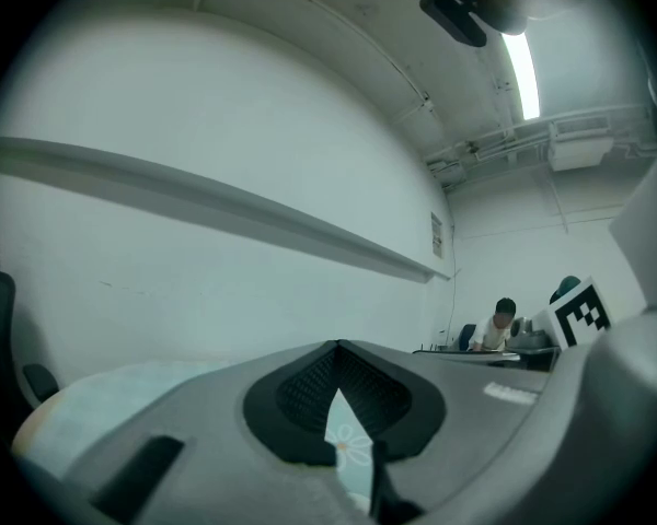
From the lens, the spot at 406,176 is about 1514 mm away.
Judging by eye, the spot at 390,240 is 1196 mm from the camera.
The camera is separated from the spot at 451,317 by 2026 mm.
The spot at 245,334 appears at a camera distance of 710 mm.
The estimated distance from the spot at 298,135 to the spot at 406,176 is 1227 mm.
The estimated distance from the spot at 245,334 to the spot at 295,163 is 893 mm.
From the lens, the spot at 295,163 is about 781 mm away.
